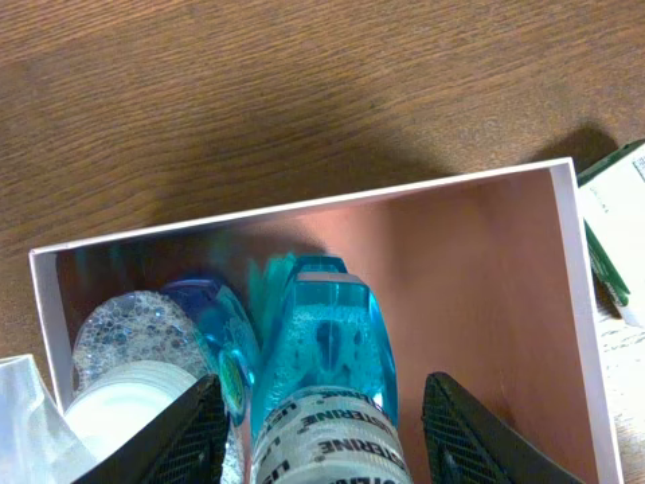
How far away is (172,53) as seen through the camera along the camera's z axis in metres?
0.238

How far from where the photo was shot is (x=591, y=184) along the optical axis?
8.51 inches

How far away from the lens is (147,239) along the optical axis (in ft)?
0.779

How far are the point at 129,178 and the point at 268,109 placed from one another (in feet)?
0.277

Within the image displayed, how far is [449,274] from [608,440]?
4.25 inches

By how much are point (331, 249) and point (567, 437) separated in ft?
0.465

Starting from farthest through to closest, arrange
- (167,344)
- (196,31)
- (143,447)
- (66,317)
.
(196,31), (66,317), (167,344), (143,447)

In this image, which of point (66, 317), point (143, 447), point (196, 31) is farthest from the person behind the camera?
point (196, 31)

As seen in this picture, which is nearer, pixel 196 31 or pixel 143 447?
pixel 143 447

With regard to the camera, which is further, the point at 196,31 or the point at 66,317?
the point at 196,31

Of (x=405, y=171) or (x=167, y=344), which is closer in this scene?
(x=167, y=344)

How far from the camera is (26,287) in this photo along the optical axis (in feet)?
0.789

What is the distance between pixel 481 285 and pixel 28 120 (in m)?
0.265

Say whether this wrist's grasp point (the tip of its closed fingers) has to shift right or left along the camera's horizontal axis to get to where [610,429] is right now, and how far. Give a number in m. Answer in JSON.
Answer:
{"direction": "right", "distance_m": 0.104}

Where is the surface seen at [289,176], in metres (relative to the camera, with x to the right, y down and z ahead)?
(-0.018, -0.036, 0.241)

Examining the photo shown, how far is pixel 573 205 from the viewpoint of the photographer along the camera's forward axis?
0.153 meters

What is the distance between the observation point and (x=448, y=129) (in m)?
0.243

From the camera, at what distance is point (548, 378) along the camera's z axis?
0.195 metres

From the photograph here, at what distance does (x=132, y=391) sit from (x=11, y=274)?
6.81 inches

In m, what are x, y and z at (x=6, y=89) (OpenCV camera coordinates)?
(-0.172, -0.083, 0.237)

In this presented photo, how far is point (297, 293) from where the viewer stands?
0.108 meters

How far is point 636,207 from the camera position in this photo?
217 mm

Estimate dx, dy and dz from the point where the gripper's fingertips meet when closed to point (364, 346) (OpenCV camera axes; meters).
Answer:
(0.009, -0.009, 0.007)

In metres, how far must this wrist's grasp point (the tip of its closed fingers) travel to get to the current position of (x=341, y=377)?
0.006

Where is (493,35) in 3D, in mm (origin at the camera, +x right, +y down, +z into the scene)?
(96, -116, 242)

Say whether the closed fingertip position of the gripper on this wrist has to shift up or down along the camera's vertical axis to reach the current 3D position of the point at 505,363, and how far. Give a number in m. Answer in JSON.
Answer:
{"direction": "down", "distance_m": 0.034}

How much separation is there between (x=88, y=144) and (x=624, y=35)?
12.05 inches
